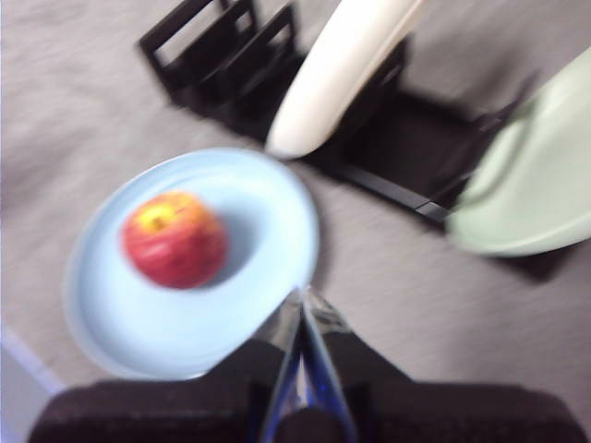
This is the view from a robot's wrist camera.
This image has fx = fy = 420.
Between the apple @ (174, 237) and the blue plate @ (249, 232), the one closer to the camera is the apple.
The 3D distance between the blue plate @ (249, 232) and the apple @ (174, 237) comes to 8.4 centimeters.
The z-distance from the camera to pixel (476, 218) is 30.0 centimeters.
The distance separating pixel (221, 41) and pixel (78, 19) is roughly 29.4 centimeters.
